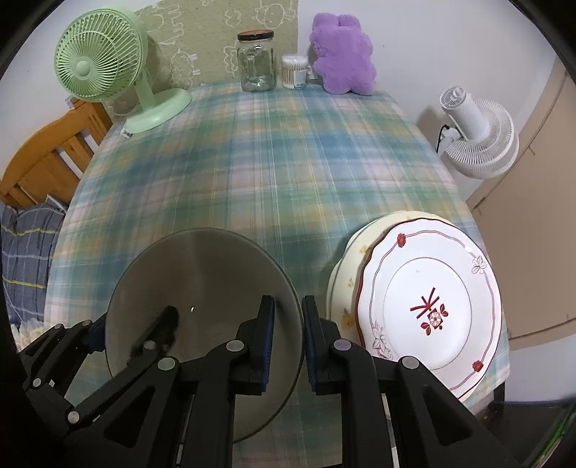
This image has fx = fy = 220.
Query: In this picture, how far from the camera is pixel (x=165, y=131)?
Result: 33.6 centimetres
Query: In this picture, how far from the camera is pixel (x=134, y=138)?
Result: 33.7 centimetres
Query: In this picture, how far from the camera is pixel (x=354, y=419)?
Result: 4.5 centimetres
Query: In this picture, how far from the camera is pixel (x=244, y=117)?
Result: 33.9 centimetres
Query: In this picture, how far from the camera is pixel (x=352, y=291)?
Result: 17.0 centimetres
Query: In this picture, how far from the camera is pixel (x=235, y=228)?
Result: 24.3 centimetres
